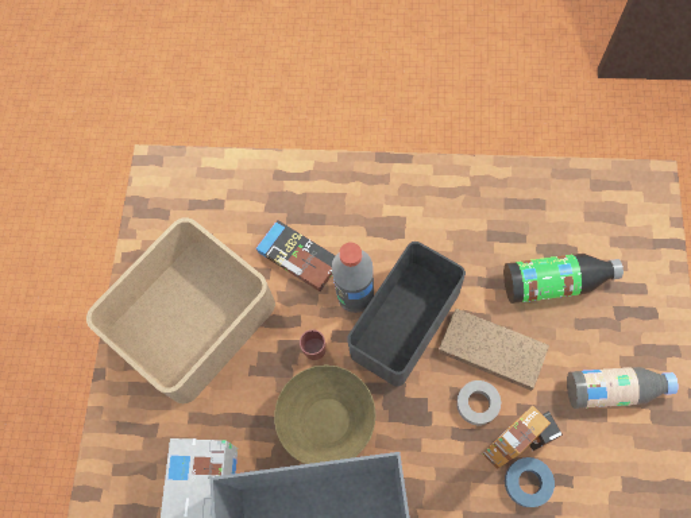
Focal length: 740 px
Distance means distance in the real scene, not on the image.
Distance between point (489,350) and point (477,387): 2.3 in
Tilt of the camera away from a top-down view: 21 degrees
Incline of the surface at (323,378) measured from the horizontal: 52 degrees
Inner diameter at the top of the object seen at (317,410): 5.5 in
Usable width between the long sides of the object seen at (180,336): 6.7 in
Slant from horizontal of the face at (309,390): 46 degrees
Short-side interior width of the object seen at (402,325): 3.5 in
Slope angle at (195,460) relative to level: 0 degrees
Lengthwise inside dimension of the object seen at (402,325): 7.0 in
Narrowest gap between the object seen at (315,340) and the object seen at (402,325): 1.4 in
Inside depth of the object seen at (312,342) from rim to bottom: 1.5 in
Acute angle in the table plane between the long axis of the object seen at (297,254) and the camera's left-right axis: 34 degrees
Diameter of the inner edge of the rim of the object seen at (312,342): 1.3 in
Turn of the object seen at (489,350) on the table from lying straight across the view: 24 degrees
